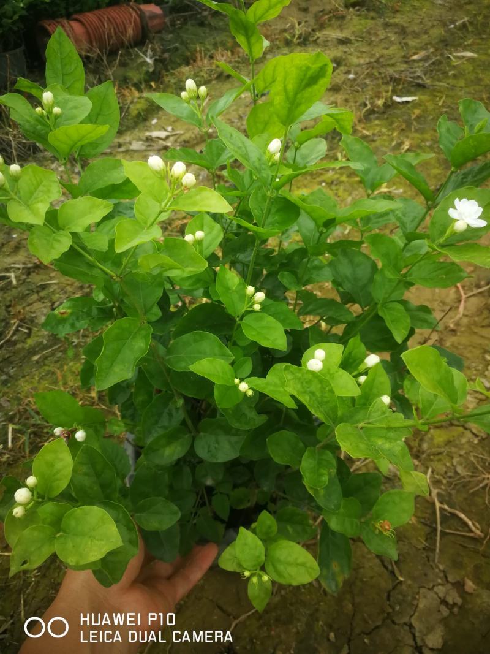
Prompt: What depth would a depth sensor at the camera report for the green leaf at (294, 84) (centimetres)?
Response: 39.8 cm

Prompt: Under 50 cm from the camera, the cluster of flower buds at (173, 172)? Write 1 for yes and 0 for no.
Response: 1

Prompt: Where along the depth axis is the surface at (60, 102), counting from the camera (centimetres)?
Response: 42.7 cm

